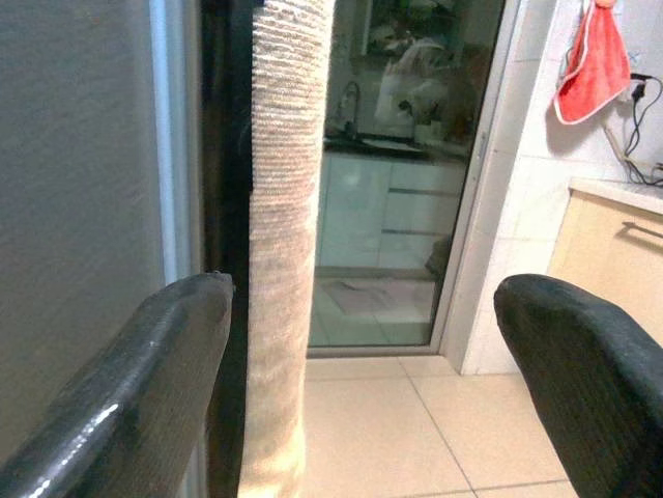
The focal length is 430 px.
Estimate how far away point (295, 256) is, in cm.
12.7
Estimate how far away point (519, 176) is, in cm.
112.5
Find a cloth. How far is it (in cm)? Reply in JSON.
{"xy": [597, 75], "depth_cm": 97.6}
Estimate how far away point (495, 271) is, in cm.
124.8
